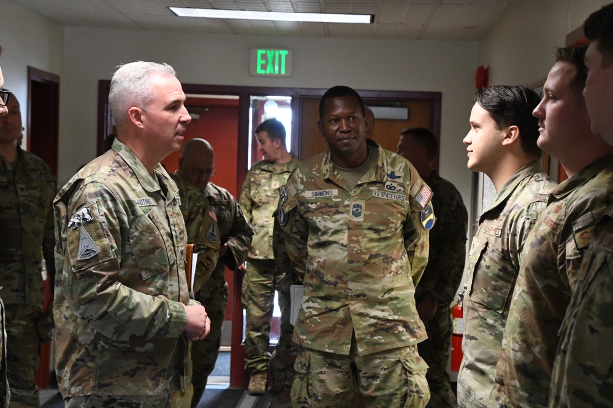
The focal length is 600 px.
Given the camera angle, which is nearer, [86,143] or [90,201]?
[90,201]

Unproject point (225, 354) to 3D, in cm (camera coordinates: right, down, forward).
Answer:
(-73, 136, 540)

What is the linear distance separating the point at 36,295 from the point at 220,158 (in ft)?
11.9

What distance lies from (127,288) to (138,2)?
119 inches

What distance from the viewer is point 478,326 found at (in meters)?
1.79

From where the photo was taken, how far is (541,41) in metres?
3.19

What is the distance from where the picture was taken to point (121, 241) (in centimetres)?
165

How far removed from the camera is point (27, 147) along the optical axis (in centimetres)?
440

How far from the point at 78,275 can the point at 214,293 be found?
1.99 meters

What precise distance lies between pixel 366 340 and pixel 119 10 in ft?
10.6

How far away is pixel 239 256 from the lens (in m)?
3.55

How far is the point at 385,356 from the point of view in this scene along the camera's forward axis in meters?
2.29

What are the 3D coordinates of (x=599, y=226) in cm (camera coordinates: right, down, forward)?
(48, 4, 97)

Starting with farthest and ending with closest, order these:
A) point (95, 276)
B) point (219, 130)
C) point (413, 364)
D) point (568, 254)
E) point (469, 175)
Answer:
point (219, 130) > point (469, 175) > point (413, 364) > point (95, 276) > point (568, 254)

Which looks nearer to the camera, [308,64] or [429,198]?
[429,198]

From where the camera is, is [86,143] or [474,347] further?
[86,143]

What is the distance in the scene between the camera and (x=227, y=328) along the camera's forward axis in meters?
6.13

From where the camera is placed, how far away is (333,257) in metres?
2.37

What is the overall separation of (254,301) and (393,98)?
2.06m

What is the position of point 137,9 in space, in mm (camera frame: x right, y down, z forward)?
(-1218, -1399, 4305)

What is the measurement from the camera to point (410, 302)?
2.39 m

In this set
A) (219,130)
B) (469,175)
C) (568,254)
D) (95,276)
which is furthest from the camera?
(219,130)

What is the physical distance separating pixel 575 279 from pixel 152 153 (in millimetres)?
1260
